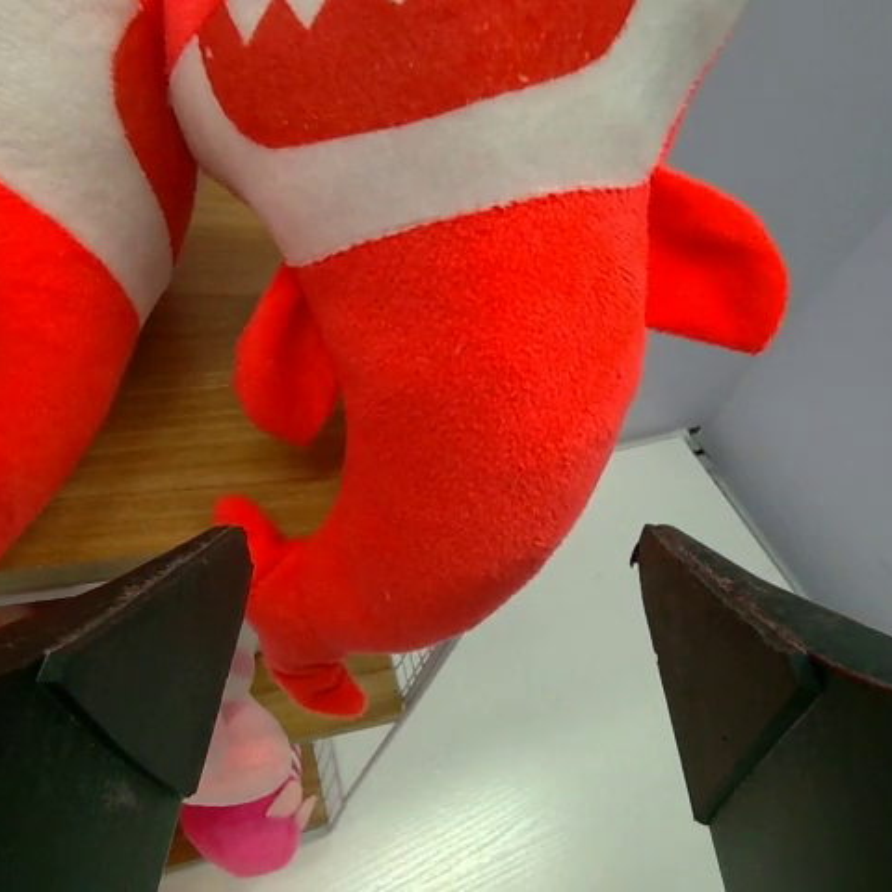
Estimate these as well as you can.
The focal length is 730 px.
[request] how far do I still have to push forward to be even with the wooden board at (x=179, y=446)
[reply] 43mm
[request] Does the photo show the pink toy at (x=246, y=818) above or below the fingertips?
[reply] below
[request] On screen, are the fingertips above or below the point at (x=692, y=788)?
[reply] above
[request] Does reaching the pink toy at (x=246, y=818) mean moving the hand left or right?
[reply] left
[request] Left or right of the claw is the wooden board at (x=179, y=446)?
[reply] left
